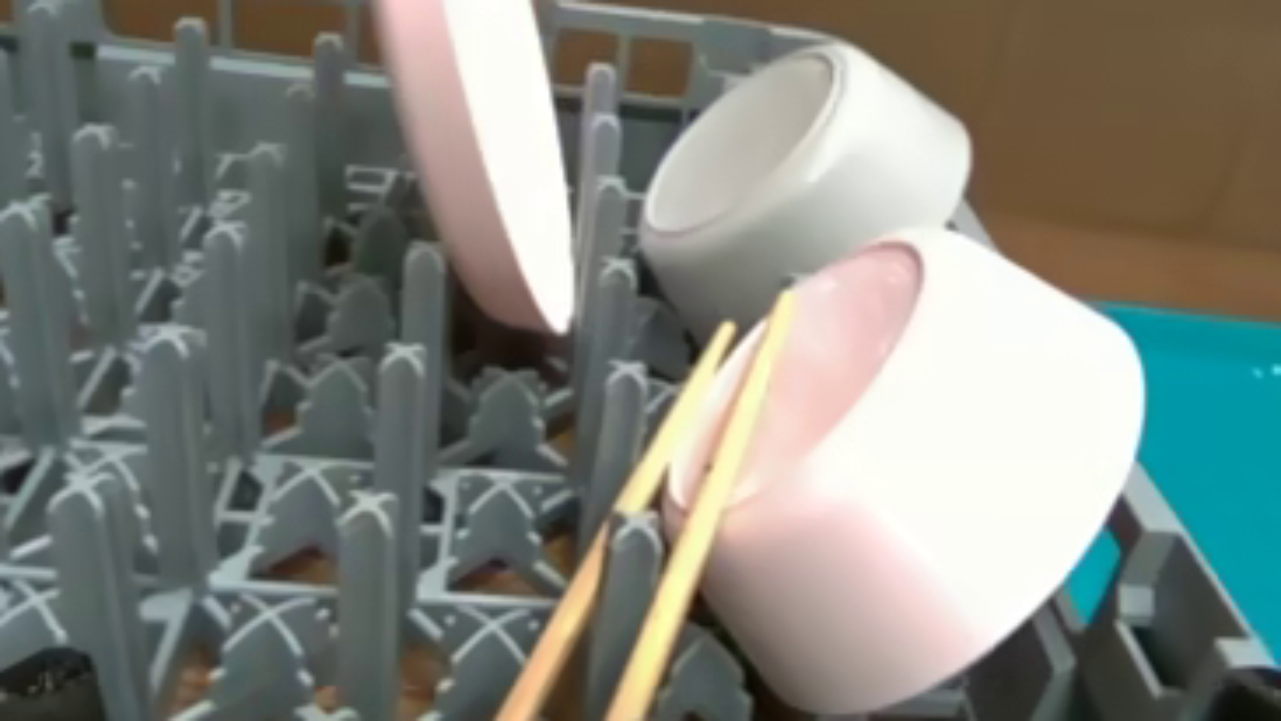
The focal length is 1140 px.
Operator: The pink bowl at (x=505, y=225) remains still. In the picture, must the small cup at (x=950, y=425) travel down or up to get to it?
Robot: up
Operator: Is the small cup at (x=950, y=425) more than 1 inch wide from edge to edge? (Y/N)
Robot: Y
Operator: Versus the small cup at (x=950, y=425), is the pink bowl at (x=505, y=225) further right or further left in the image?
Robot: left
